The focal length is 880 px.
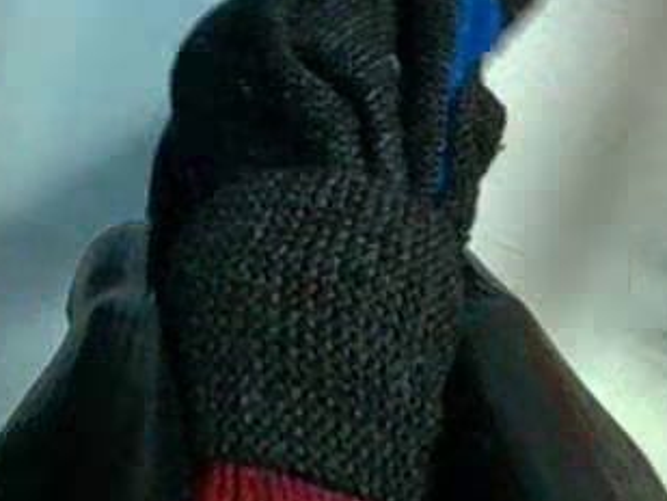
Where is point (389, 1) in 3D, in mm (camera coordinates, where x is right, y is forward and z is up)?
(5, 76, 22)

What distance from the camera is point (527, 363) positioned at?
7.1 centimetres

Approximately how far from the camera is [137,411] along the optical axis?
0.201 ft

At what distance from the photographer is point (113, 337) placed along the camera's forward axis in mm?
67

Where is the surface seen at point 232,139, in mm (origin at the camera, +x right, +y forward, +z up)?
(-9, 74, 10)

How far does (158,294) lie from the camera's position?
0.072m

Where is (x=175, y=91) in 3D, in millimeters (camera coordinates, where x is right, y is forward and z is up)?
(-15, 83, 15)

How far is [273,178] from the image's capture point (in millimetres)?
69

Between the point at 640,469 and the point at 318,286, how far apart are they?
0.027 metres

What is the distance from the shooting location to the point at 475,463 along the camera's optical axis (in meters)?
0.066

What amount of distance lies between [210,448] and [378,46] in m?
0.035

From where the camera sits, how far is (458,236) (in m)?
0.076

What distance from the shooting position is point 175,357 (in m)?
0.066

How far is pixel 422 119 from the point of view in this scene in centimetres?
7.4

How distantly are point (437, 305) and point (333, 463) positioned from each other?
0.015m

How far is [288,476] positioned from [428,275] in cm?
1.8

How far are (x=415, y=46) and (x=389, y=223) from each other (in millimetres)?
17

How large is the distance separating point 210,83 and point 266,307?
0.025m
